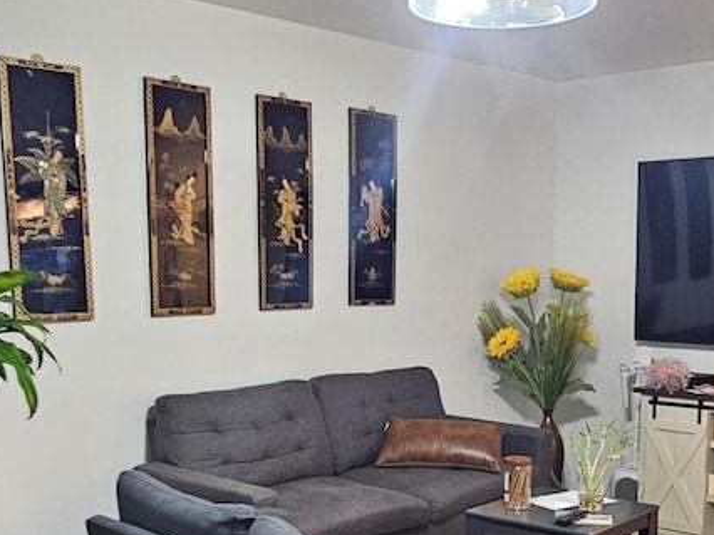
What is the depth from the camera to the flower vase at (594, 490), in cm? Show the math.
Opposite edges: (594, 471), (591, 512)
True span across the view: about 15.7 cm
Span in pixels = sqrt((594 - 591)^2 + (512 - 471)^2) = 41 px
Focal length: about 1000 px
Distance = focal length * true span / span in pixels = 1000 * 15.7 / 41 = 382.9 cm
